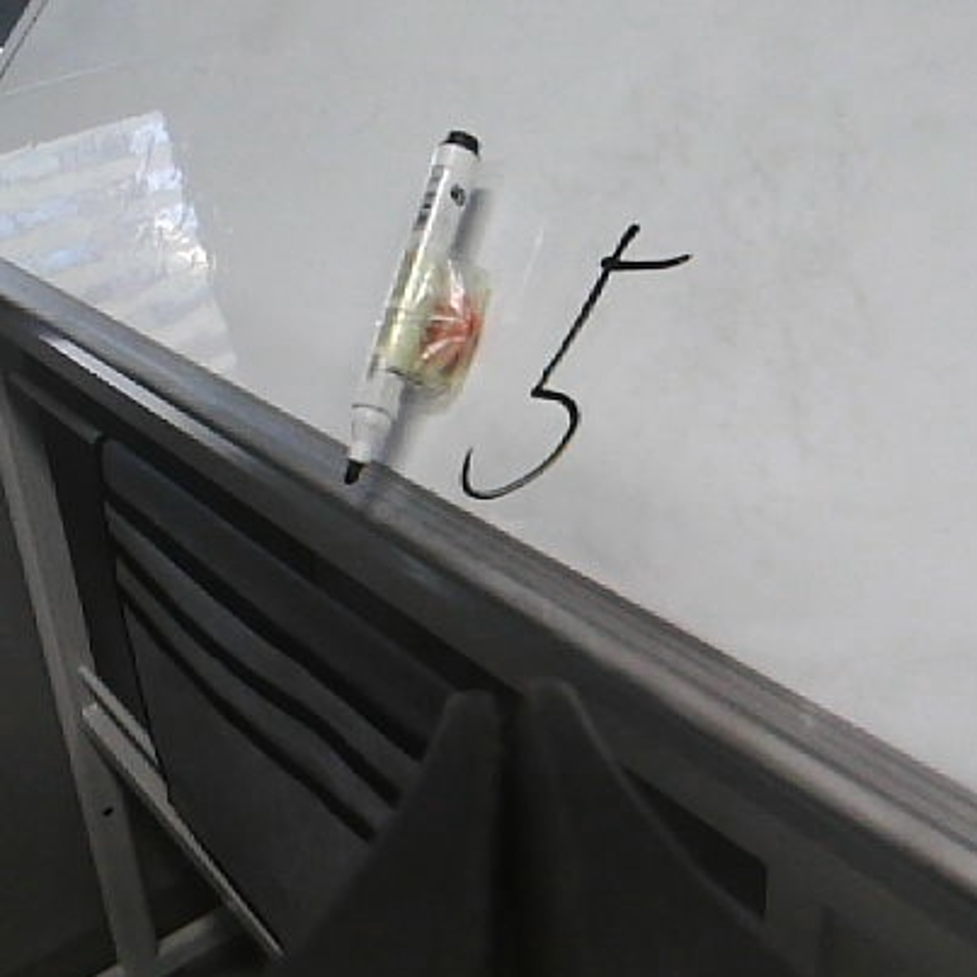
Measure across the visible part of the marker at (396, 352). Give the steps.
Physical size ≈ 12.7 cm
Edge pixels: (355, 480), (468, 135)
Size in the image = √((468 - 355)² + (480 - 135)²) = 363 px
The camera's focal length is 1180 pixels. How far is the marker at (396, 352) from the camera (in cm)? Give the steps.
Depth = focal length · physical size / size in the image = 1180 · 12.7 / 363 = 41.3 cm
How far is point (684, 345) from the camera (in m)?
0.345
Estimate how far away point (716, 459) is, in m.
0.323
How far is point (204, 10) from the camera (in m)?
0.642
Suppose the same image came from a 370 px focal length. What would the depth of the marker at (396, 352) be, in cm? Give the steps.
Depth = focal length · physical size / size in the image = 370 · 12.7 / 363 = 12.9 cm
